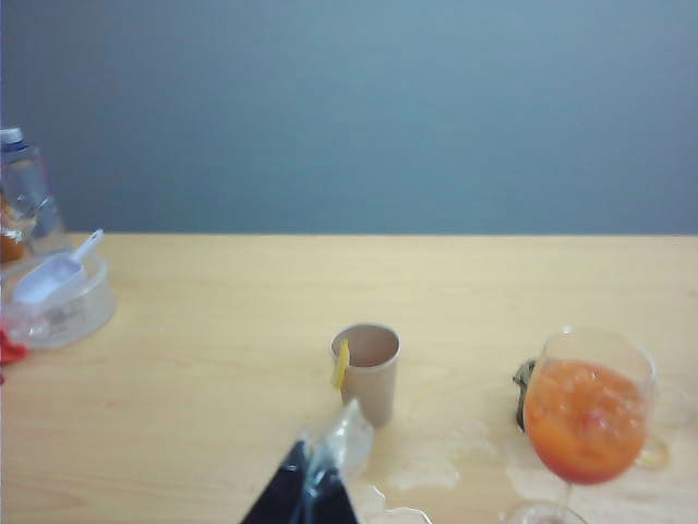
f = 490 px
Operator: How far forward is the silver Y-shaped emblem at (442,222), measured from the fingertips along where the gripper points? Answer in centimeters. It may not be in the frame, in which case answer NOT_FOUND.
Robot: NOT_FOUND
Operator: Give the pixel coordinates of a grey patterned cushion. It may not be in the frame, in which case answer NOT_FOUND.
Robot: NOT_FOUND
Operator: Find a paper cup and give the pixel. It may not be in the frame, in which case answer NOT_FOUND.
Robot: (368,372)
